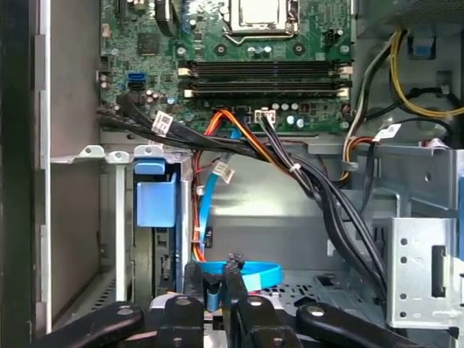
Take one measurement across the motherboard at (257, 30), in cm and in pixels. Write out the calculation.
Physical size ≈ 24.3 cm
Edges: (102, 29), (351, 31)
Size in the image = sqrt((351 - 102)^2 + (31 - 29)^2) = 249 px
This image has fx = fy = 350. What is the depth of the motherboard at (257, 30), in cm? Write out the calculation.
Distance from the camera = focal length * physical size / size in the image = 350 * 24.3 / 249 = 34.2 cm
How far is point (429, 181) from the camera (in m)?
0.21
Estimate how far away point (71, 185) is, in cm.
28.5
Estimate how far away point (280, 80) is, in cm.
33.1
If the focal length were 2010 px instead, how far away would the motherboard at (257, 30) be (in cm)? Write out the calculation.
Distance from the camera = focal length * physical size / size in the image = 2010 * 24.3 / 249 = 196.2 cm
